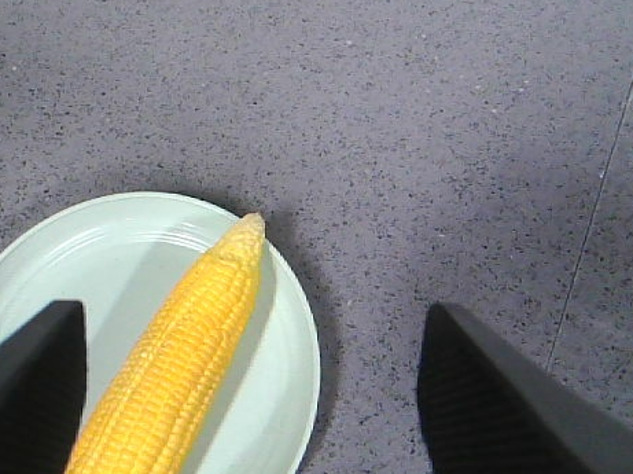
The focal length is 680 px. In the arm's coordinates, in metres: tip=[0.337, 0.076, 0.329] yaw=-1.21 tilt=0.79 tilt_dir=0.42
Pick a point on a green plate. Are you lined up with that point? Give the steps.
Green plate: at (113, 252)
Spot straight below the gripper: (277, 441)
Gap right in the image ≈ -0.095 m
Gap up in the image ≈ 0.102 m
Image right, in the arm's axes = (cos(yaw), sin(yaw)) = (cos(-1.21), sin(-1.21)) = (0.353, -0.936)
Image up, in the arm's axes = (-sin(yaw), cos(yaw)) = (0.936, 0.353)
Move = gap right · image right + gap up · image up = -0.095 · (0.353, -0.936) + 0.102 · (0.936, 0.353) = (0.062, 0.125) m
Target = tip + move = (0.337, 0.076) + (0.062, 0.125) = (0.399, 0.201) m
Length of the move = √(0.062² + 0.125²) = 0.140 m
Lined up (within 0.02 m)? 0.140 ≥ 0.02, so no
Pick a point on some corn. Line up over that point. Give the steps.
Corn: at (135, 443)
Spot straight below the gripper: (277, 441)
Gap right in the image ≈ -0.064 m
Gap up in the image ≈ -0.003 m
Image right, in the arm's axes = (cos(yaw), sin(yaw)) = (cos(-1.21), sin(-1.21)) = (0.353, -0.936)
Image up, in the arm's axes = (-sin(yaw), cos(yaw)) = (0.936, 0.353)
Move = gap right · image right + gap up · image up = -0.064 · (0.353, -0.936) + (-0.003) · (0.936, 0.353) = (-0.025, 0.059) m
Target = tip + move = (0.337, 0.076) + (-0.025, 0.059) = (0.312, 0.135) m
Length of the move = √((-0.025)² + 0.059²) = 0.064 m
Already lined up (within 0.02 m)? 0.064 ≥ 0.02, so no
